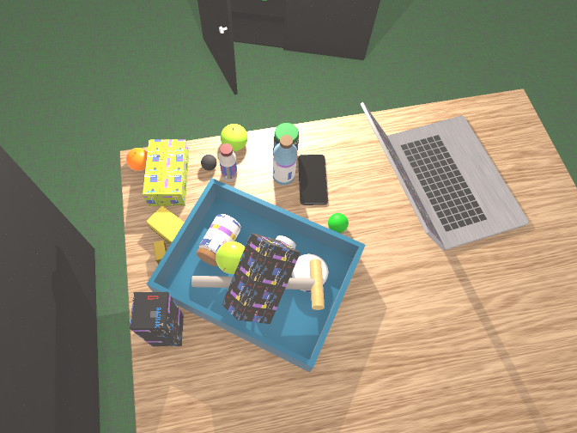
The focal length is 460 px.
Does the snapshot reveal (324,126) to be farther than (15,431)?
Yes

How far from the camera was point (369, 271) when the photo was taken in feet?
3.671

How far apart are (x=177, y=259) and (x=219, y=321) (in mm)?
202

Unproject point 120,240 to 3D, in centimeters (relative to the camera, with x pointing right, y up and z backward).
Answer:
(-66.7, -9.7, -179.5)

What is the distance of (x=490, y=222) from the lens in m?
1.177

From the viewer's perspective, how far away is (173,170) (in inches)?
44.79

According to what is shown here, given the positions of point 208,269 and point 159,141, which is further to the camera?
point 159,141

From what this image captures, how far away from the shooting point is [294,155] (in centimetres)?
110.8

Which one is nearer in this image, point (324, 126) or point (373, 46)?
point (324, 126)

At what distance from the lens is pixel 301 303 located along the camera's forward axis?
1.074 meters

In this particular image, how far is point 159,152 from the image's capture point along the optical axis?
115.8 cm

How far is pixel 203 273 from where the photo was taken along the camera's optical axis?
1.092 m

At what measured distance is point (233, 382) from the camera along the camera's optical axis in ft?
3.264

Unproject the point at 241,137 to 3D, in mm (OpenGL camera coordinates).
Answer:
(-122, 205, -1197)

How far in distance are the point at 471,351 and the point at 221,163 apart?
2.356 feet

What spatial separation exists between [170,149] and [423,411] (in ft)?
2.764

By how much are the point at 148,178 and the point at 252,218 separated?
279 millimetres
